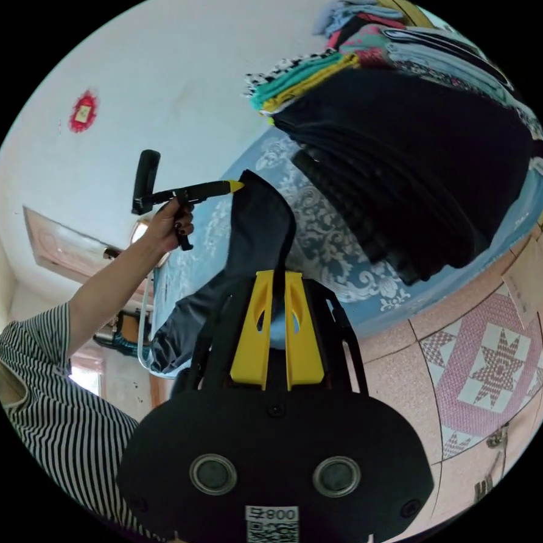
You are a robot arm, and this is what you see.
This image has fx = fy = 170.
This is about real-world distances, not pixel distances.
Euclidean distance the spot at pixel column 167, row 272 to the spot at pixel column 404, row 251 - 6.6 feet
the spot at pixel column 294, row 201 or the spot at pixel column 133, row 329 nearer camera - the spot at pixel column 294, row 201
d(the spot at pixel column 165, row 362, the spot at pixel column 294, row 201) - 4.7 feet
